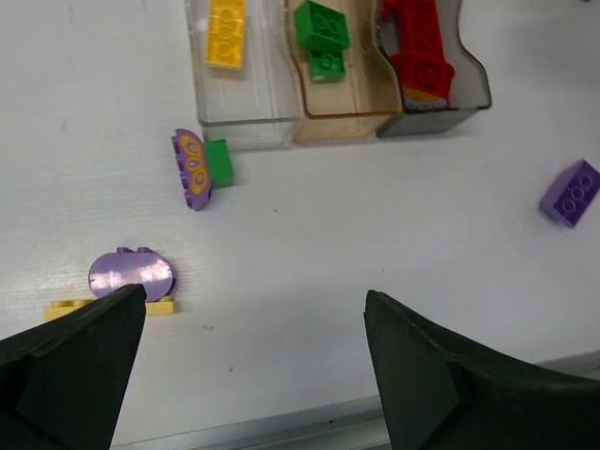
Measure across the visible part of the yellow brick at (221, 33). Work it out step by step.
Real size ≈ 3.2 cm
Edge pixels: (206, 33), (243, 35)
Apparent size = √((243 - 206)² + (35 - 33)²) = 37 px
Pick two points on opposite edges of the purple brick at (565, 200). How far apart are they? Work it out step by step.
Real size ≈ 6.4 cm
Edge pixels: (552, 220), (590, 166)
Apparent size = √((590 - 552)² + (220 - 166)²) = 66 px
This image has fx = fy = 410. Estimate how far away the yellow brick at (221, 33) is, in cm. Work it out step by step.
Depth = focal length · real size / apparent size = 410 · 3.2 / 37 = 35.5 cm
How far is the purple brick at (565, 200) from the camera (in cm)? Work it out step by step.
Depth = focal length · real size / apparent size = 410 · 6.4 / 66 = 39.8 cm
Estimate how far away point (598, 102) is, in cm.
42.4
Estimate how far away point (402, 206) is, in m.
0.381
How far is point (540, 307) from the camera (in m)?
0.392
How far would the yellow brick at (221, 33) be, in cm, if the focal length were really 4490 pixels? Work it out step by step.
Depth = focal length · real size / apparent size = 4490 · 3.2 / 37 = 388.3 cm
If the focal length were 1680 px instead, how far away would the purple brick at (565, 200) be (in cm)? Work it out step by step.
Depth = focal length · real size / apparent size = 1680 · 6.4 / 66 = 162.9 cm
